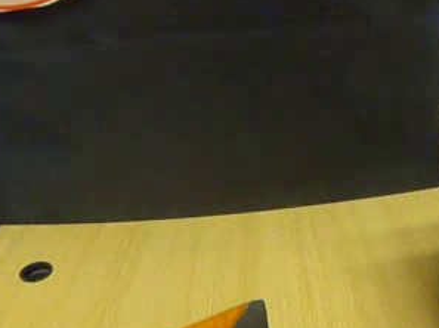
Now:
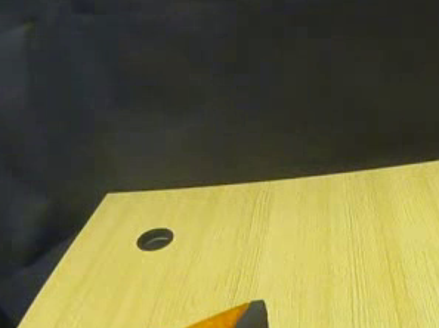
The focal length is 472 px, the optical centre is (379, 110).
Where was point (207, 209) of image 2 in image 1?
[86, 244]
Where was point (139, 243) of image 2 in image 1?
[22, 274]
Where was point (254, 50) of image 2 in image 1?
[116, 93]
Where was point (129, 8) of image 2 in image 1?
[7, 48]
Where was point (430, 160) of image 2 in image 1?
[298, 203]
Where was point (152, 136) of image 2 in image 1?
[32, 173]
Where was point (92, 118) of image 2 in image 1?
out of view
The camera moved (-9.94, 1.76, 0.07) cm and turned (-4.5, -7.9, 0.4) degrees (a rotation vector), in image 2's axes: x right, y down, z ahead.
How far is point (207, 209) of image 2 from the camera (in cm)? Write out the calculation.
Match in image 1: (86, 244)
Lens distortion: too large to triangulate
Depth ~ 65.2 cm
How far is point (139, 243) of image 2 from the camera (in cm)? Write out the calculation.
Match in image 1: (22, 274)
Lens distortion: too large to triangulate
Depth ~ 58.0 cm
